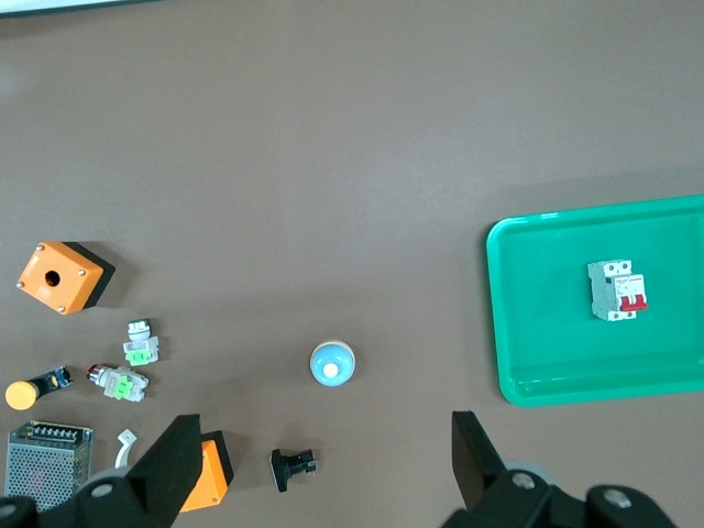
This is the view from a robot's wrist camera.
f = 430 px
Along the depth axis, point 626,122 lies beyond point 565,498 by 47.5 cm.
The depth of point 156,76 is 60.2 cm.
From where the picture was taken, point 410,338 is about 61.5 cm away.
Point 134,256 appears at a camera distance of 62.3 cm.
The estimated distance from point 156,76 to point 626,122 is 66.0 cm.
